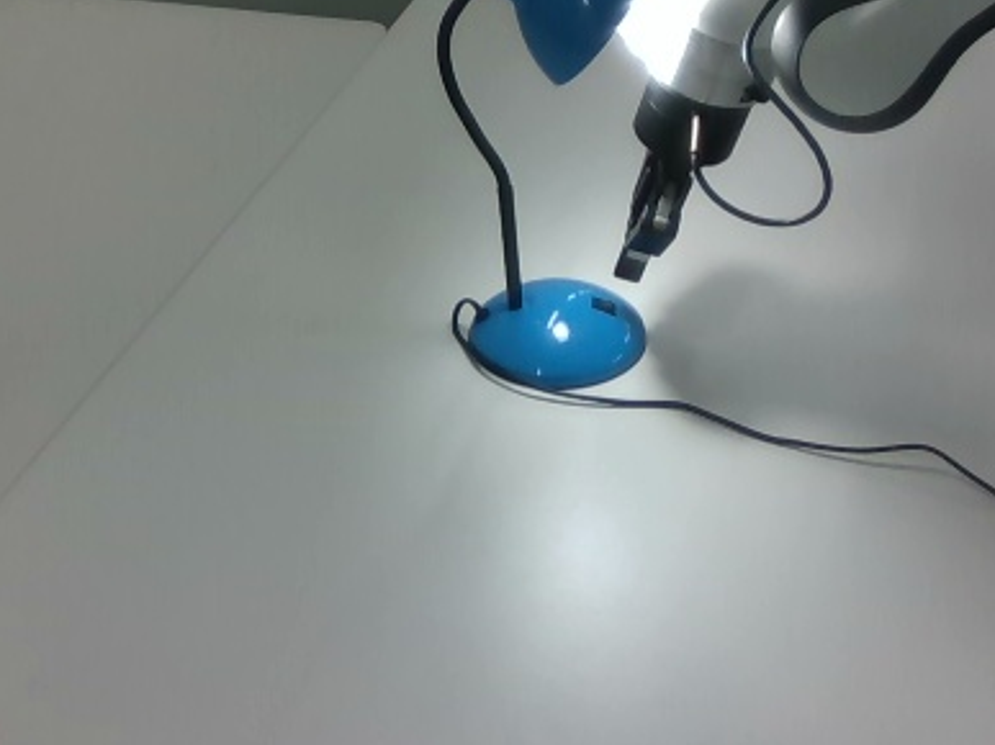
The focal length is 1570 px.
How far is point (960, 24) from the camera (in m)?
0.893
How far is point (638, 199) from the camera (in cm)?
115.2
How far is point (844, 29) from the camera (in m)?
0.911
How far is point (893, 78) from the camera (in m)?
0.913
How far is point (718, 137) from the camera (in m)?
1.089
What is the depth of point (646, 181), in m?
1.139
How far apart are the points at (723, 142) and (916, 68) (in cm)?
20.0
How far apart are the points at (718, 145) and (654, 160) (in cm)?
7.0
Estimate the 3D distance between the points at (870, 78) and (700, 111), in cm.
19.2
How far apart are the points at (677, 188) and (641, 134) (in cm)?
4.6
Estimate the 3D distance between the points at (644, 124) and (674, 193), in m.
0.054
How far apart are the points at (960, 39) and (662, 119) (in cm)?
23.5
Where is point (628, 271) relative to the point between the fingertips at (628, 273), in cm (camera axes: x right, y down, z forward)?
-0.3, -0.1, -1.7
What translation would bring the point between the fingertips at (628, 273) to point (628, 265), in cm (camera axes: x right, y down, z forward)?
-0.4, -0.4, -2.2
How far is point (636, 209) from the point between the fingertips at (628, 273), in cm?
7.3
